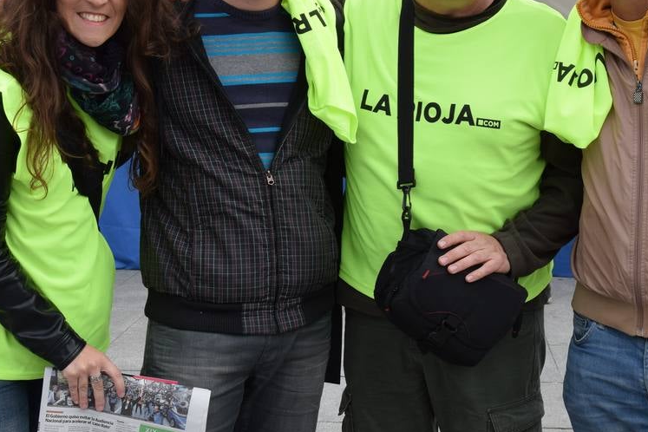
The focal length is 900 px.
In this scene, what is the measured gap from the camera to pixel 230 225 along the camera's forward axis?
2.01 meters

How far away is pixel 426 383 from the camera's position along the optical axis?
2.20m

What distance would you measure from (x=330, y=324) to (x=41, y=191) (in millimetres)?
773

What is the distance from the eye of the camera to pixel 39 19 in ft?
6.06

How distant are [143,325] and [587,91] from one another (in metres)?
3.91

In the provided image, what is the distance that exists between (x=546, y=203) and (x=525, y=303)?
0.25 metres

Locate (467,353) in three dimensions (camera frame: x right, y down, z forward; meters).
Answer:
(0.32, 0.31, 2.02)

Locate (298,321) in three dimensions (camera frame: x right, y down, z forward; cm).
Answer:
(-6, 24, 209)

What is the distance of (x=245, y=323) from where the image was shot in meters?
2.03

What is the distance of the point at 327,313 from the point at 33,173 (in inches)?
30.5

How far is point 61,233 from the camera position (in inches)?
73.8

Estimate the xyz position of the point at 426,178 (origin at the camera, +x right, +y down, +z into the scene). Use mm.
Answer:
(237, -87, 2081)

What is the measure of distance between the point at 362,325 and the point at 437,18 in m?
0.77

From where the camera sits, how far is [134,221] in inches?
257

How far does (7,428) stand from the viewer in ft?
6.22

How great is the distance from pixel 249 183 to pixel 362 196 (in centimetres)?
30

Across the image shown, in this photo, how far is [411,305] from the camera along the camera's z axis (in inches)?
78.5

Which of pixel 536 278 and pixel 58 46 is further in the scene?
pixel 536 278

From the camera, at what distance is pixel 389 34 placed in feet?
7.15
